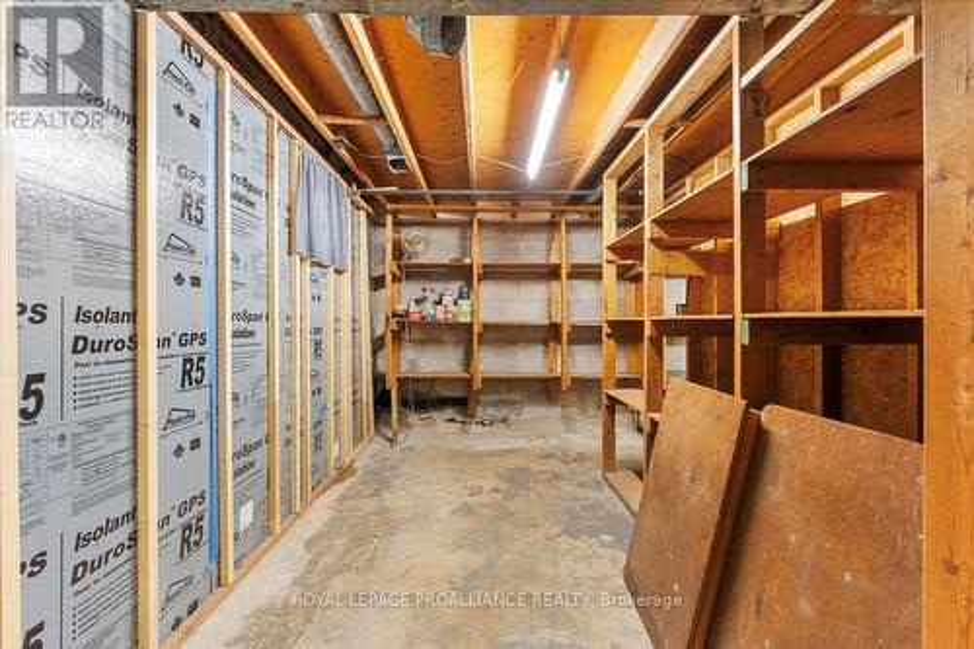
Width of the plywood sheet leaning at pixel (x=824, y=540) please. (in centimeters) 65.7 cm.
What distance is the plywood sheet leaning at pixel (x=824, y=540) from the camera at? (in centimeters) 147.6 cm.
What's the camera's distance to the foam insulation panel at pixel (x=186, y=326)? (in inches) 78.1 in.
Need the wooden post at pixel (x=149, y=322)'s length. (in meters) 2.183 m.
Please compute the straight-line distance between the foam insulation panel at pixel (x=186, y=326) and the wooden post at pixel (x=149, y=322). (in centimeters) 21.5 cm.
